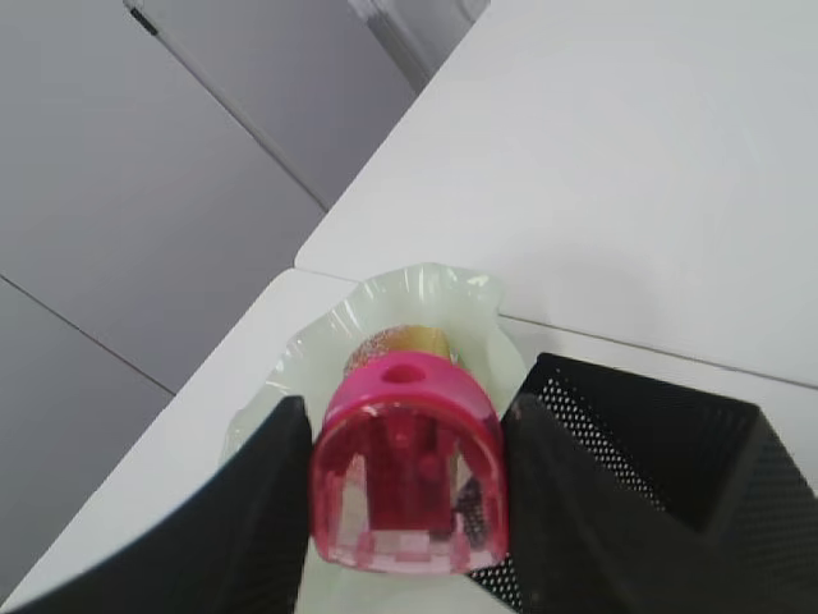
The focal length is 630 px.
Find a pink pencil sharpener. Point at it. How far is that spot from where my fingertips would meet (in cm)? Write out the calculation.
Where the fingertips would meet: pixel (406, 414), depth ~ 12.1 cm
Pink pencil sharpener: pixel (407, 476), depth ~ 10.4 cm
Forward = object depth - fingertip depth = 10.4 - 12.1 = -1.7 cm
Right of the fingertips ~ 0.0 cm
Down from the fingertips ~ 0.7 cm
Straight-line distance = sqrt(forward**2 + right**2 + down**2) = sqrt((-1.7)**2 + 0.0**2 + 0.7**2) = 1.8 cm
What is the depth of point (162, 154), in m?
0.989
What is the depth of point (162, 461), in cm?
58.3
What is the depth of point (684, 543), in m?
0.072
